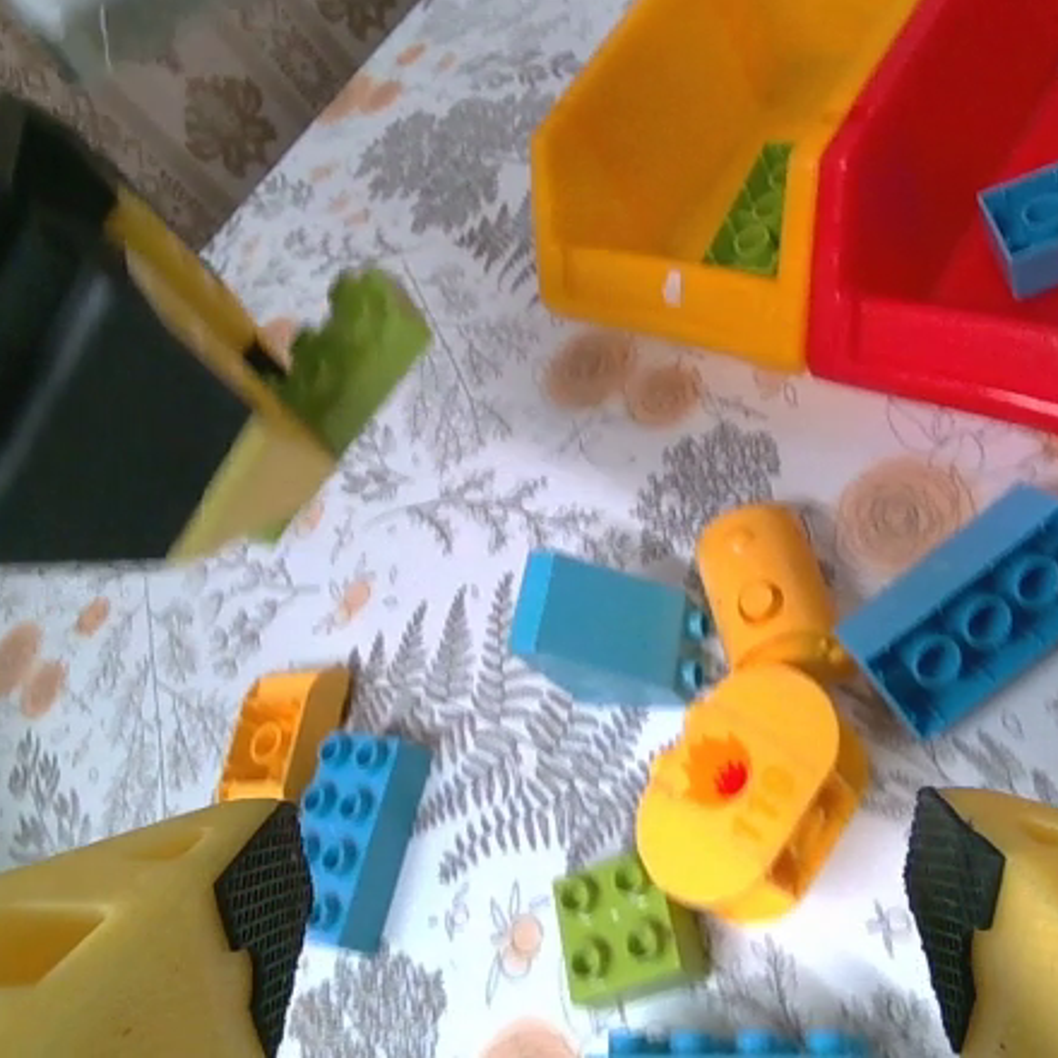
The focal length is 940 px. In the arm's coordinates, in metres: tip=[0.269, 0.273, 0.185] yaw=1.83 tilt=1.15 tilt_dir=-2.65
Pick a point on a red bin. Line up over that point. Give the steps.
Red bin: pixel (1023, 373)
Going straight down, the gripper lands at: (938, 1030)
Offset right in the image ≈ 0.063 m
Offset up in the image ≈ 0.143 m
Image right, in the arm's axes = (cos(yaw), sin(yaw)) = (cos(1.83), sin(1.83)) = (-0.256, 0.967)
Image up, in the arm's axes = (-sin(yaw), cos(yaw)) = (-0.967, -0.256)
Move = offset right × image right + offset up × image up = 0.063 × (-0.256, 0.967) + 0.143 × (-0.967, -0.256) = (-0.154, 0.024) m
New position = tip + move = (0.269, 0.273) + (-0.154, 0.024) = (0.115, 0.297) m
Distance to move = √((-0.154)² + 0.024²) = 0.156 m
Lined up already (within 0.02 m)? 0.156 ≥ 0.02, so no
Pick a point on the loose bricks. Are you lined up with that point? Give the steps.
Loose bricks: pixel (972, 602)
Going straight down, the gripper lands at: (938, 1030)
Offset right in the image ≈ 0.034 m
Offset up in the image ≈ 0.087 m
Image right, in the arm's axes = (cos(yaw), sin(yaw)) = (cos(1.83), sin(1.83)) = (-0.256, 0.967)
Image up, in the arm's axes = (-sin(yaw), cos(yaw)) = (-0.967, -0.256)
Move = offset right × image right + offset up × image up = 0.034 × (-0.256, 0.967) + 0.087 × (-0.967, -0.256) = (-0.093, 0.011) m
New position = tip + move = (0.269, 0.273) + (-0.093, 0.011) = (0.176, 0.284) m
Distance to move = √((-0.093)² + 0.011²) = 0.094 m
Lined up (within 0.02 m)? 0.094 ≥ 0.02, so no
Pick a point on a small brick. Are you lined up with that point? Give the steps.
Small brick: pixel (746, 215)
Going straight down, the gripper lands at: (938, 1030)
Offset right in the image ≈ -0.004 m
Offset up in the image ≈ 0.268 m
Image right, in the arm's axes = (cos(yaw), sin(yaw)) = (cos(1.83), sin(1.83)) = (-0.256, 0.967)
Image up, in the arm's axes = (-sin(yaw), cos(yaw)) = (-0.967, -0.256)
Move = offset right × image right + offset up × image up = -0.004 × (-0.256, 0.967) + 0.268 × (-0.967, -0.256) = (-0.258, -0.072) m
New position = tip + move = (0.269, 0.273) + (-0.258, -0.072) = (0.011, 0.201) m
Distance to move = √((-0.258)² + (-0.072)²) = 0.268 m
Lined up (within 0.02 m)? 0.268 ≥ 0.02, so no
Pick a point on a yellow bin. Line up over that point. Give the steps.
Yellow bin: pixel (662, 171)
Going straight down, the gripper lands at: (938, 1030)
Offset right in the image ≈ -0.034 m
Offset up in the image ≈ 0.305 m
Image right, in the arm's axes = (cos(yaw), sin(yaw)) = (cos(1.83), sin(1.83)) = (-0.256, 0.967)
Image up, in the arm's axes = (-sin(yaw), cos(yaw)) = (-0.967, -0.256)
Move = offset right × image right + offset up × image up = -0.034 × (-0.256, 0.967) + 0.305 × (-0.967, -0.256) = (-0.286, -0.111) m
New position = tip + move = (0.269, 0.273) + (-0.286, -0.111) = (-0.017, 0.162) m
Distance to move = √((-0.286)² + (-0.111)²) = 0.307 m
Lined up already (within 0.02 m)? 0.307 ≥ 0.02, so no
